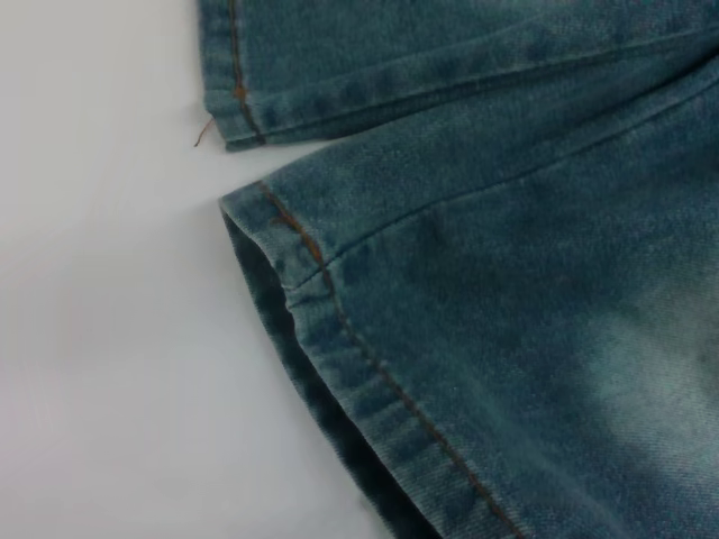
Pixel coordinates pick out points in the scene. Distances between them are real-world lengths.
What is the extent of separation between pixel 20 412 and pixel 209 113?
13.0 cm

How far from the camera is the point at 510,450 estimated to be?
217 mm

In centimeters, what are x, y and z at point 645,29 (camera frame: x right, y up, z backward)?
(9.3, 7.7, -21.8)

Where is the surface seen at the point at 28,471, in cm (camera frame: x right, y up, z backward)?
(-11.6, -7.2, -24.9)

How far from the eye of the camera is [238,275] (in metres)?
0.253

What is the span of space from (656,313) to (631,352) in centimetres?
1.5

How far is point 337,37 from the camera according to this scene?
0.851 feet

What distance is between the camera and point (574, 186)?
0.766 ft

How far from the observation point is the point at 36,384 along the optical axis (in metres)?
0.254

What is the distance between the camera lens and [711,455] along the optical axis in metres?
0.223

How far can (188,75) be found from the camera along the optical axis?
26.9cm

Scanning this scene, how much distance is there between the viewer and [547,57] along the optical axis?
8.72 inches

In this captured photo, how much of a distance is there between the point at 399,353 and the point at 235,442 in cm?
6.7

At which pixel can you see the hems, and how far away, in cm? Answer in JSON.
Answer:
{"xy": [327, 304], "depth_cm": 24.0}

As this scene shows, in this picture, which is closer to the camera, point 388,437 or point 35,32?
point 388,437

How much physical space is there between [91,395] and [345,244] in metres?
0.108
